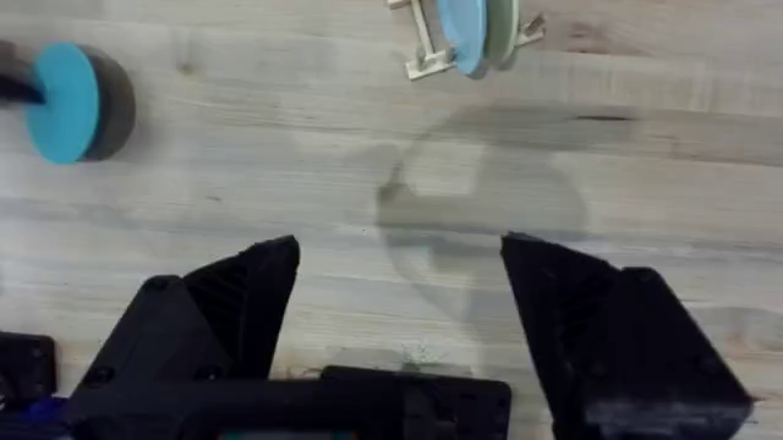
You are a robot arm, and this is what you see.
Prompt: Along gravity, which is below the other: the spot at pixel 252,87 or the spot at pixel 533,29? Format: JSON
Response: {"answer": "spot at pixel 252,87"}

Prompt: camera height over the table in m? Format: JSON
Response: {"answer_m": 0.44}

